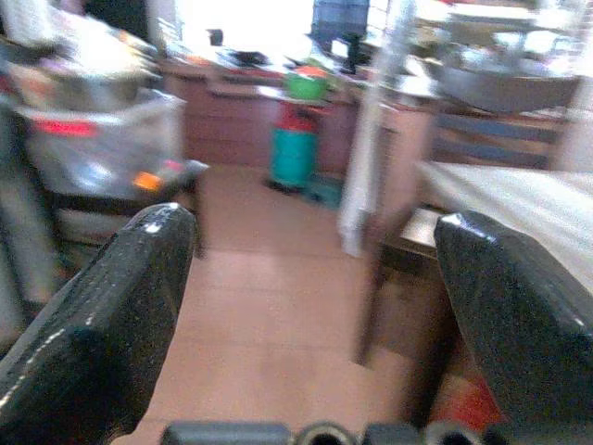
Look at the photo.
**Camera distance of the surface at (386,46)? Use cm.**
125.3 centimeters

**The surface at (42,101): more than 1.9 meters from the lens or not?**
no

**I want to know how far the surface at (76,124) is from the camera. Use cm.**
99.7 centimeters

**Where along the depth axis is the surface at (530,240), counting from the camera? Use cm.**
7.7 centimeters

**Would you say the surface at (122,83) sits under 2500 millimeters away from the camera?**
yes

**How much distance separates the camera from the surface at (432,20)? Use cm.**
112.4 centimeters

